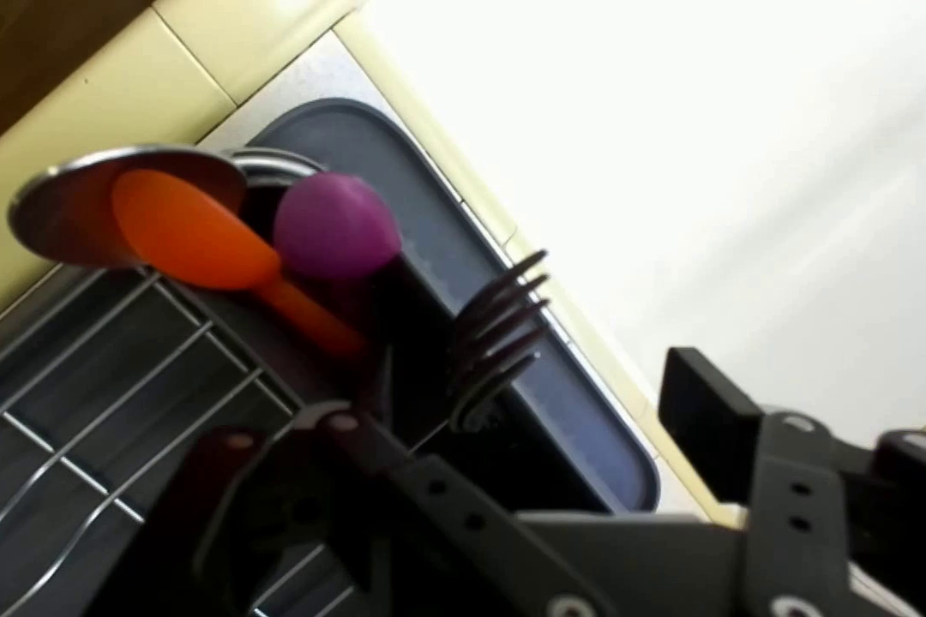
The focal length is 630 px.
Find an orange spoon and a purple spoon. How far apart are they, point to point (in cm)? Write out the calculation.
Orange spoon: at (189, 228), depth: about 14.5 cm
Purple spoon: at (336, 224), depth: about 15.5 cm
Gap in the image plane: about 3.3 cm
Depth gap = 15.5 - 14.5 = 1.0 cm
Distance = sqrt(gap in the image plane^2 + depth gap^2) = sqrt(3.3^2 + 1.0^2) = 3.4 cm
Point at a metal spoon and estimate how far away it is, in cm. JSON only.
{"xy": [57, 211], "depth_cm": 12.2}
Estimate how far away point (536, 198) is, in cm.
52.9
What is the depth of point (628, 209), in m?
0.552
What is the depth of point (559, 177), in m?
0.530
